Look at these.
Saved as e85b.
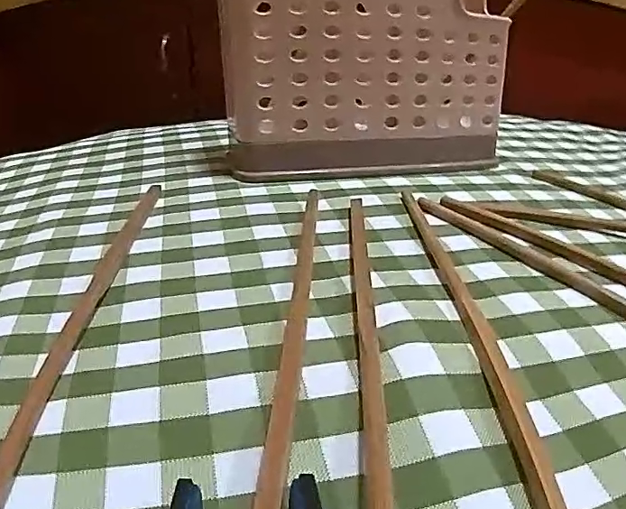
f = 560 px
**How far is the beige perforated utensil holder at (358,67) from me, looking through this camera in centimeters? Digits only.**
31.2

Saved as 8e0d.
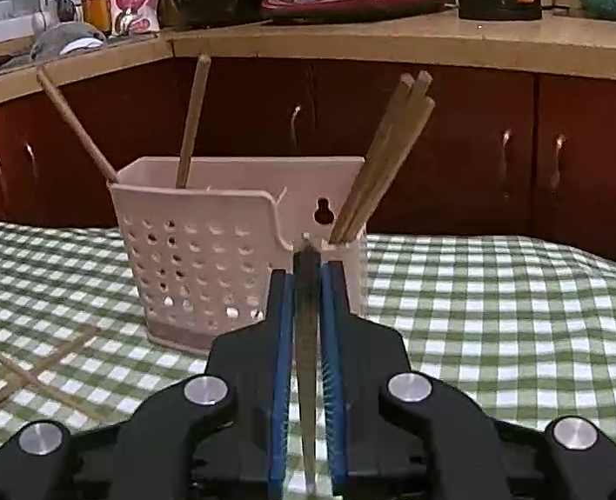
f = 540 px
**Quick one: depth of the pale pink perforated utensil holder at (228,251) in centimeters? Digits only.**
36.5

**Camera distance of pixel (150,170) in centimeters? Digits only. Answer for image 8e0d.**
41.0

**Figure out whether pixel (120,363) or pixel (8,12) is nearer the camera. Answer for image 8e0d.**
pixel (120,363)

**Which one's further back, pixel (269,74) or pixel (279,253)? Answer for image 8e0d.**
pixel (269,74)

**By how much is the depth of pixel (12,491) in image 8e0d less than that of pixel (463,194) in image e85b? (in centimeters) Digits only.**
26.2

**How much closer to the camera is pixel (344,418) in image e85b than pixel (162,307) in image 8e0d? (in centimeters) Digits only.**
26.7

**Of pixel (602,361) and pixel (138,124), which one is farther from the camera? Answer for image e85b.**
pixel (138,124)

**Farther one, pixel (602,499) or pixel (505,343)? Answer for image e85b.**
pixel (505,343)

